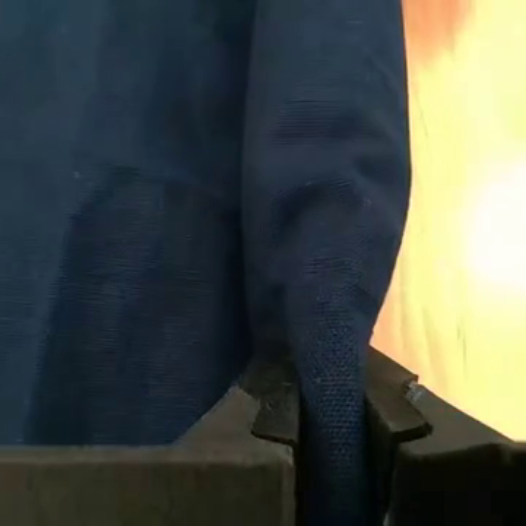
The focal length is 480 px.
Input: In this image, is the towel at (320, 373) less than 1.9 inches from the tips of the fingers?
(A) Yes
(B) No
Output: A
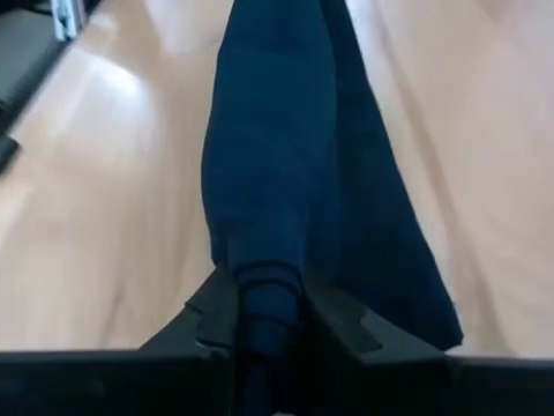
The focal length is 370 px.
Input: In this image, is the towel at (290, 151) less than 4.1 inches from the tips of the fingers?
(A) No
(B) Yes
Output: B
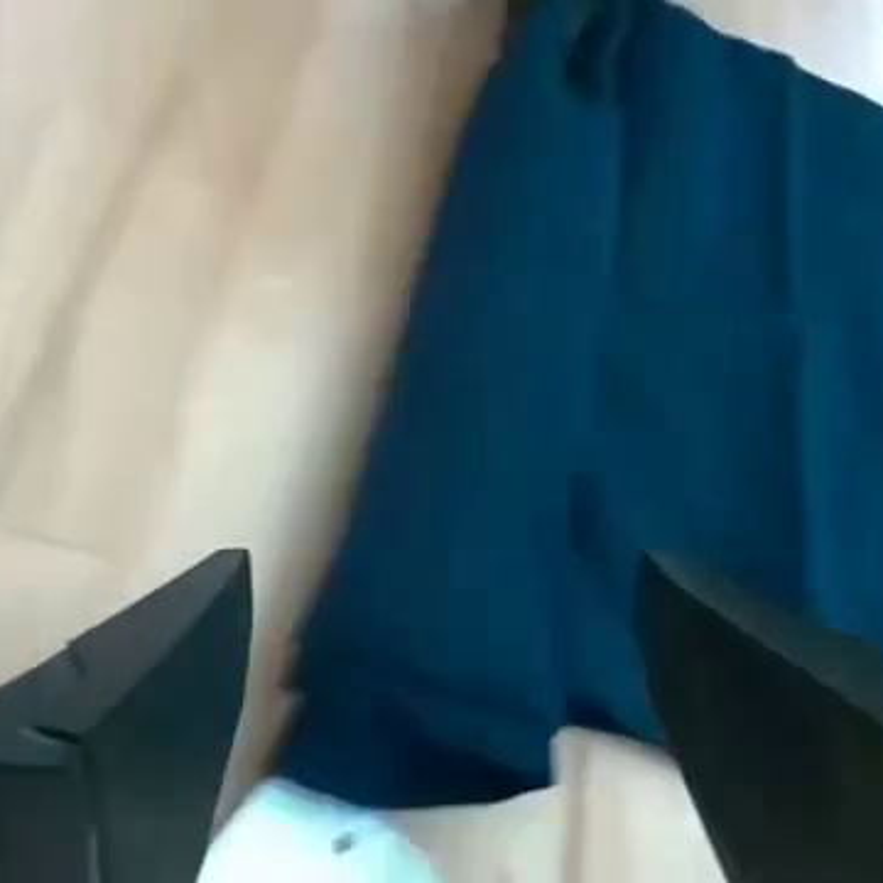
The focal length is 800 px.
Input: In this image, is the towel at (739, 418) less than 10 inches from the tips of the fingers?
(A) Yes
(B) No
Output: A
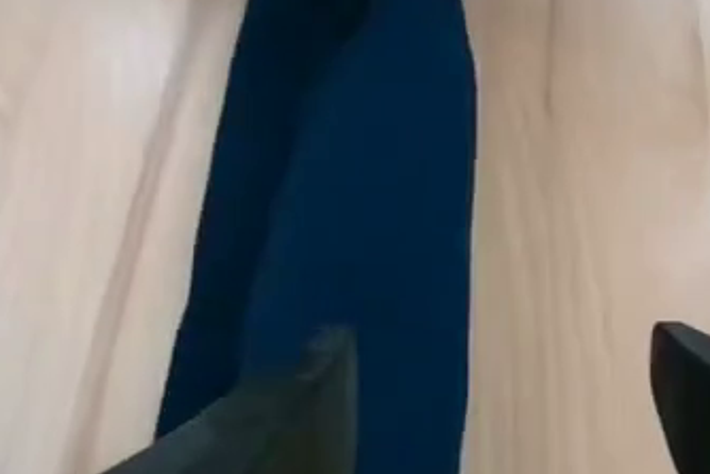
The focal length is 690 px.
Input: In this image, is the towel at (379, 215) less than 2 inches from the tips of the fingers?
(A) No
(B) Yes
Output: A
